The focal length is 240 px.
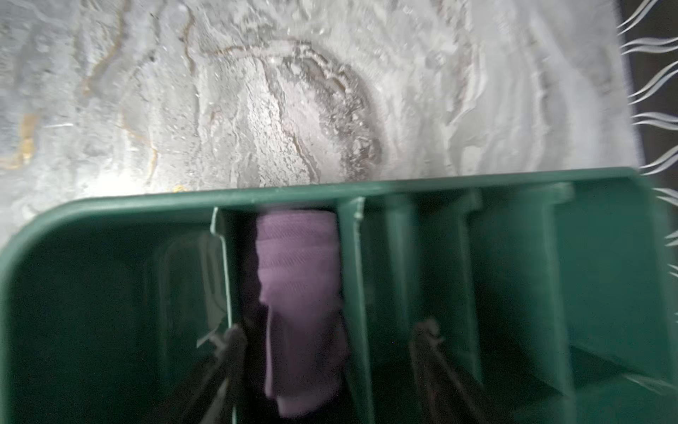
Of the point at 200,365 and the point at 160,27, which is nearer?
the point at 200,365

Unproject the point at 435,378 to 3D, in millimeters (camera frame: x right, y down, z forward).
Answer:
(32, 48, 71)

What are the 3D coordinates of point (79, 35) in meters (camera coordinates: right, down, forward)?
(-0.162, -0.105, 0.155)

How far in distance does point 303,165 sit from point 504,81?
210 millimetres

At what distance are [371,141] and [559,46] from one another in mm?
235

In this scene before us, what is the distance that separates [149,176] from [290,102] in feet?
0.355

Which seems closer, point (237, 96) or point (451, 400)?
point (451, 400)

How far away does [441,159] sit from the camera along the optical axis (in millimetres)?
206

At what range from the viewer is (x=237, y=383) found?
0.081m

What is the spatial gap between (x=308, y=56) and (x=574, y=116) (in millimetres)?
275

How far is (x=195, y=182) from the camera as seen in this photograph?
164mm

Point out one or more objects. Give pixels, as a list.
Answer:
- green tray [257, 191]
- purple sock [298, 293]

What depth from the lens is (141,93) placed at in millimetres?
160

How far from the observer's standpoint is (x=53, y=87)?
0.150 meters

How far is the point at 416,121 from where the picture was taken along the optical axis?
0.203 meters

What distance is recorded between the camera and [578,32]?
9.91 inches

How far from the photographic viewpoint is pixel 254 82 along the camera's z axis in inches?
6.95
